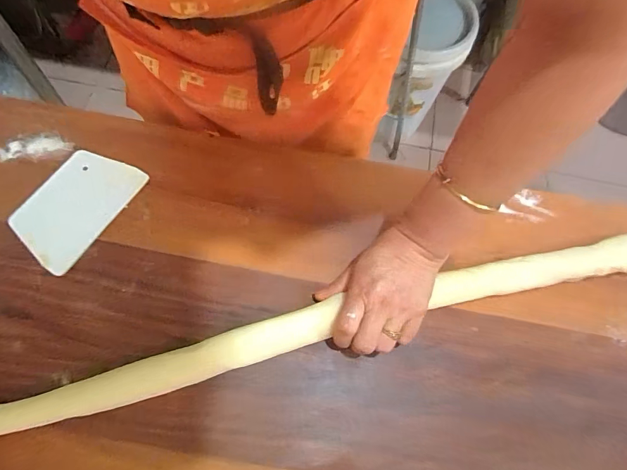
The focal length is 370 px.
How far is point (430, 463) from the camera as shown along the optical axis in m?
0.35

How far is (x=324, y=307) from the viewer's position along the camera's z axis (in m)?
0.38

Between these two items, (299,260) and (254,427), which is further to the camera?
(299,260)

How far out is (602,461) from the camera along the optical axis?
14.38 inches

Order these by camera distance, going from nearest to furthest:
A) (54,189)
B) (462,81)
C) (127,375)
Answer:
(127,375)
(54,189)
(462,81)

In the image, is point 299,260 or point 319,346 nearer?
point 319,346

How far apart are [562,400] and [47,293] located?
0.55m

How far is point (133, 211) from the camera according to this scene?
42.8 centimetres

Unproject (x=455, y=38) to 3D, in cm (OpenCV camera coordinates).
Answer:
(37.1, -51.5, 105.7)

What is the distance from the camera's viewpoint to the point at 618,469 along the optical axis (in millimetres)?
363

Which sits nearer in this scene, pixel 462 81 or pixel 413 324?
pixel 413 324

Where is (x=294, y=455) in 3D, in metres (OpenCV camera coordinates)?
(-0.019, 0.214, 0.341)

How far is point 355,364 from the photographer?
382 millimetres

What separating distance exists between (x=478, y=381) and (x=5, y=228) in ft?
1.82

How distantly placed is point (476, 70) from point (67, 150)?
1402 millimetres

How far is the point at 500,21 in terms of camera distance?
4.383 ft

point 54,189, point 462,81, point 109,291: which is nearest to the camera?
point 109,291

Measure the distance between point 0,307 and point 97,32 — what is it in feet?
4.47

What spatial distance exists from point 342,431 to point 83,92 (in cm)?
142.6

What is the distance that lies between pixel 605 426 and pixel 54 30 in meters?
1.68

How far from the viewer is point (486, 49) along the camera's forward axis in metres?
1.38

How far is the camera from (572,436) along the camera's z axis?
373 mm

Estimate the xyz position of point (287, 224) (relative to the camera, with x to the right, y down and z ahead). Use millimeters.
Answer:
(-32, -11, 447)
